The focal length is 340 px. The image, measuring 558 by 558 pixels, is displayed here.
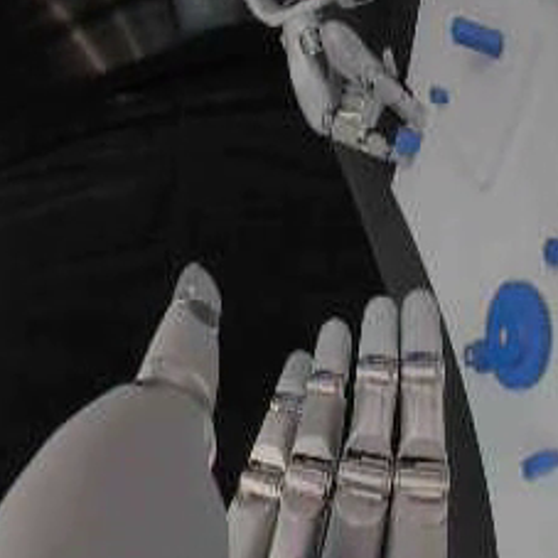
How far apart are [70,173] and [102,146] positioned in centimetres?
19.8

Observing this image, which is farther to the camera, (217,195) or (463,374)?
(217,195)

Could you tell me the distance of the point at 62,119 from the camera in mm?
1497

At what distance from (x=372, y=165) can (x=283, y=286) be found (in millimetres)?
487

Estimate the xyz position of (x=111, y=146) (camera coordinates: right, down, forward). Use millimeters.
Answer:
(-730, -532, 1433)

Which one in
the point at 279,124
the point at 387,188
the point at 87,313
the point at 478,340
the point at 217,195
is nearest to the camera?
the point at 478,340

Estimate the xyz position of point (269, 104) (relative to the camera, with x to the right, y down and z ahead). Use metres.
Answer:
(-0.021, -0.690, 1.649)

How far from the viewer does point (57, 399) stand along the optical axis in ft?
2.249

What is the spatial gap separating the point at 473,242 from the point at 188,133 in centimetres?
141.3

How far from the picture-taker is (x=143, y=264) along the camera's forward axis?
98.4cm

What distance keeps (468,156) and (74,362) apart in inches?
34.59

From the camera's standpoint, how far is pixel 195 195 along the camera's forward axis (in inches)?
47.14

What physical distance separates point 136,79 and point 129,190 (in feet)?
2.010

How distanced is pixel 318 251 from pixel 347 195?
0.992 ft

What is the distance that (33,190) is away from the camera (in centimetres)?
124.6

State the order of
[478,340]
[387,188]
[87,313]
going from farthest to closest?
[87,313], [387,188], [478,340]

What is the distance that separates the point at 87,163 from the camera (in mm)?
1347

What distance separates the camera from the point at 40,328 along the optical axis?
0.815m

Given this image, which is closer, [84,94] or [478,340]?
[478,340]

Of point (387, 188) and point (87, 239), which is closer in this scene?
point (387, 188)

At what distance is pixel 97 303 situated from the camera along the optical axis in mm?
883

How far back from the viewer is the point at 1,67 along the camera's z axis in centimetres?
120.8

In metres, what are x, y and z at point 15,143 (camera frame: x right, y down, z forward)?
(-1.318, -0.682, 1.428)
